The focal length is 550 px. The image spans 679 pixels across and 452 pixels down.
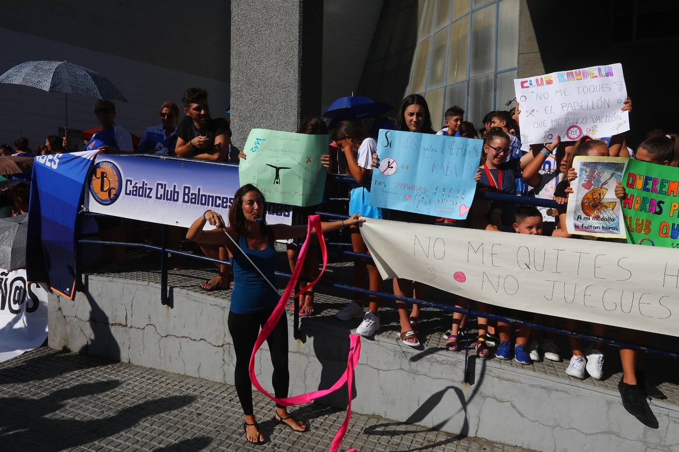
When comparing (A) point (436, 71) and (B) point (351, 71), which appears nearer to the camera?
(A) point (436, 71)

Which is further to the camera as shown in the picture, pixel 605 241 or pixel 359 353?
pixel 359 353

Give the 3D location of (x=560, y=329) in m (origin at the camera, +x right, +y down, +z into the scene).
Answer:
(1.52, 0.72, 3.76)

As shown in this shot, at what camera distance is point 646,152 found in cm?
387

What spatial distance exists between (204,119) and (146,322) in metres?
2.12

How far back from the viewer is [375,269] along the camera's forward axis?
4.56 m

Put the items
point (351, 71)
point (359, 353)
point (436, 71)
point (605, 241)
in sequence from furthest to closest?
1. point (351, 71)
2. point (436, 71)
3. point (359, 353)
4. point (605, 241)

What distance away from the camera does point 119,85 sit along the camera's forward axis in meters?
16.4

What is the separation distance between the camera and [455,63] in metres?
15.9

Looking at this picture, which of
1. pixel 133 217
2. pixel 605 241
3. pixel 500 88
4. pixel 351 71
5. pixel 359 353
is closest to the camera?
pixel 605 241

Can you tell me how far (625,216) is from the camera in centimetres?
364

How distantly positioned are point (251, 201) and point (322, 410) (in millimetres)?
1842

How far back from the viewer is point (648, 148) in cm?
388

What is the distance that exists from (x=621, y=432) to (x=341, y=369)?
2.05 m

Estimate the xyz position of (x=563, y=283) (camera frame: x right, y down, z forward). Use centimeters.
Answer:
(150, 39, 365)

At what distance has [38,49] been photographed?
567 inches

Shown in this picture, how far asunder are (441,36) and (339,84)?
20.6 feet

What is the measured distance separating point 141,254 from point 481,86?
10555mm

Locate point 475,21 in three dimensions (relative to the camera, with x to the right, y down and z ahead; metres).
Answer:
(3.75, -5.65, 15.05)

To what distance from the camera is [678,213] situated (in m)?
3.64

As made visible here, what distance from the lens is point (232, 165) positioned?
488 cm

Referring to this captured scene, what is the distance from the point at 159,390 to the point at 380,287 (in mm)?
2204

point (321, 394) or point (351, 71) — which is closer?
point (321, 394)
